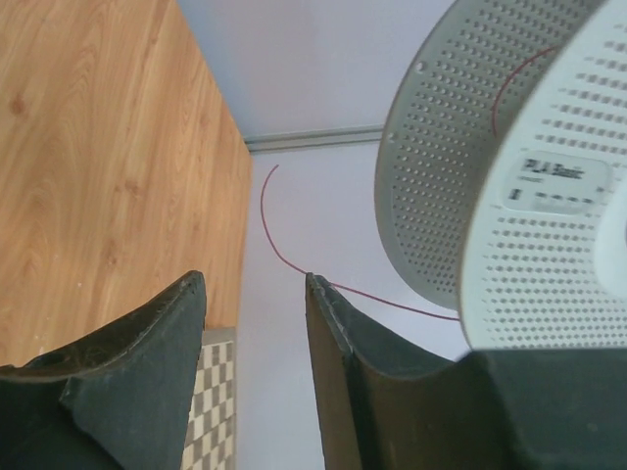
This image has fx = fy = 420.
How far does the white perforated plastic spool @ x=574, y=266 sit to either side of the jaws? I need it in mm.
Answer:
Right: 118 mm.
how far ahead of the gripper tips is the white perforated plastic spool @ x=574, y=266 along its axis
I need it in mm.
Answer:
7 mm.
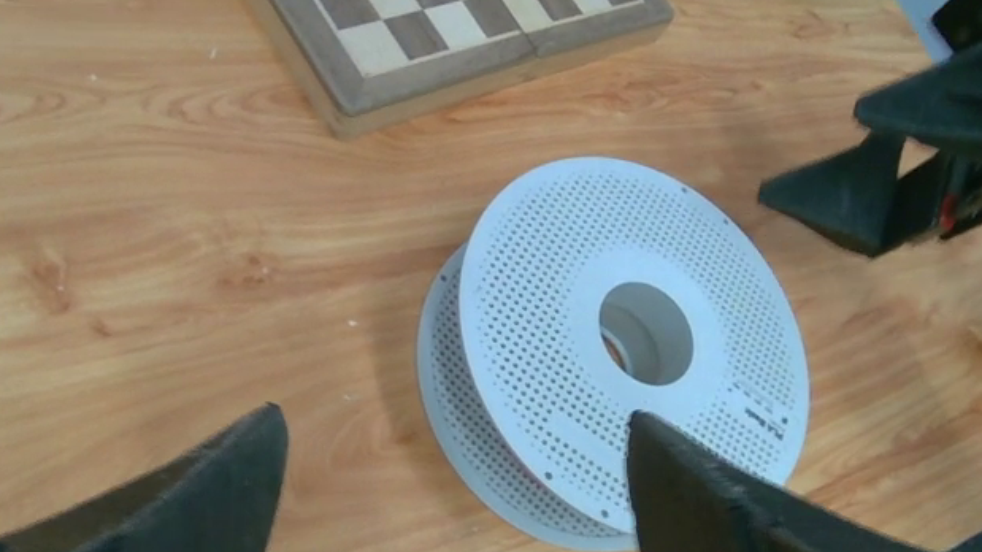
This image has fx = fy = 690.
How far does the white perforated plastic spool @ x=595, y=230 sit to either side of the jaws? I need it in mm.
Answer:
Right: 68 mm.
how far ahead of the gripper tips is the white perforated plastic spool @ x=595, y=230 along its axis
I need it in mm.
Answer:
181 mm.
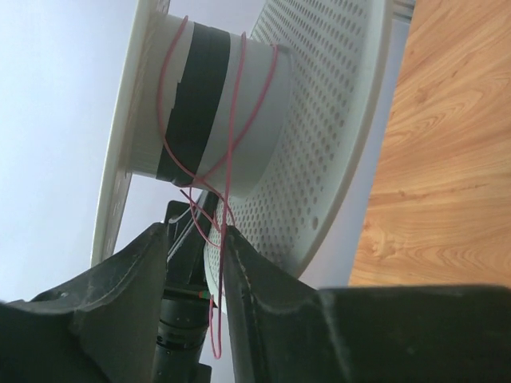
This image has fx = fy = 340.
How far does the white perforated plastic spool @ x=334, y=31 sit to either side of the jaws? I need it in mm.
Answer:
Right: 50 mm.
how far ahead of the gripper tips is the white perforated plastic spool @ x=334, y=31 along its axis
I need it in mm.
Answer:
40 mm.
